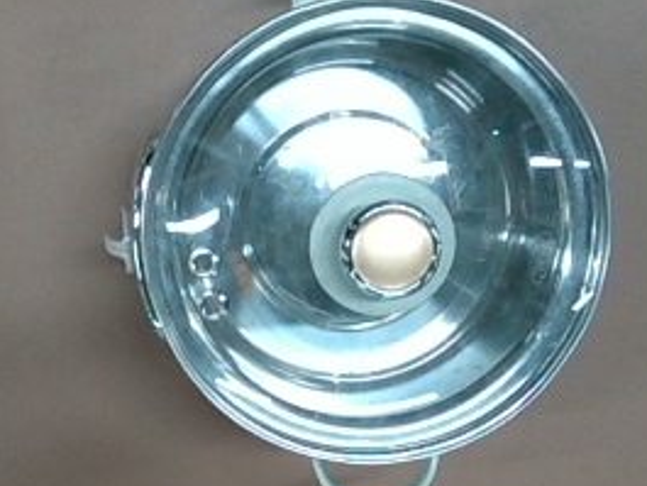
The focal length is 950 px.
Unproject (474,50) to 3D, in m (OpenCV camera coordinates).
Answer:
(0.076, -0.098, 0.505)

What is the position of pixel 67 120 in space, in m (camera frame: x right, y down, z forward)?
(-0.164, -0.078, 0.598)

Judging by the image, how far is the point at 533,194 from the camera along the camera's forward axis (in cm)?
53.5

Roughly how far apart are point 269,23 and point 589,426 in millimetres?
354

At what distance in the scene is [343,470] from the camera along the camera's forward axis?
641 millimetres

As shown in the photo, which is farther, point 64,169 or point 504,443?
point 504,443

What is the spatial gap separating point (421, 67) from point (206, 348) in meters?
0.191

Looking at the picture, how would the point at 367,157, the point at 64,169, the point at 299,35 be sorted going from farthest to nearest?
the point at 64,169
the point at 367,157
the point at 299,35

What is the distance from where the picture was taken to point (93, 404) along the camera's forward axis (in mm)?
619

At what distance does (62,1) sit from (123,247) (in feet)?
0.520

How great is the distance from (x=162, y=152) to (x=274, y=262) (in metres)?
0.090

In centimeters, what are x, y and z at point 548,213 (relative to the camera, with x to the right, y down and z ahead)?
(12.0, -1.5, 53.2)

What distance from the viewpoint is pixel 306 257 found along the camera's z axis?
1.734ft

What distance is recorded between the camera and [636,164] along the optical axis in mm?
639

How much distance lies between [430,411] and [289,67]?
0.204 metres

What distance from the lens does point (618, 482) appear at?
662 mm

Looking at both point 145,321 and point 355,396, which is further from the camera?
point 145,321

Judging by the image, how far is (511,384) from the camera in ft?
1.735

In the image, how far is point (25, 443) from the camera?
24.30 inches

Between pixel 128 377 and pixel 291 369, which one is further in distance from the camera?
pixel 128 377

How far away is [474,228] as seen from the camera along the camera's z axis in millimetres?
549

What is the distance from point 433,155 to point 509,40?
0.250 feet

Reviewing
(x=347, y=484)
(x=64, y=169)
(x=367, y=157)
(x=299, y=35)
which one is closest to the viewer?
(x=299, y=35)
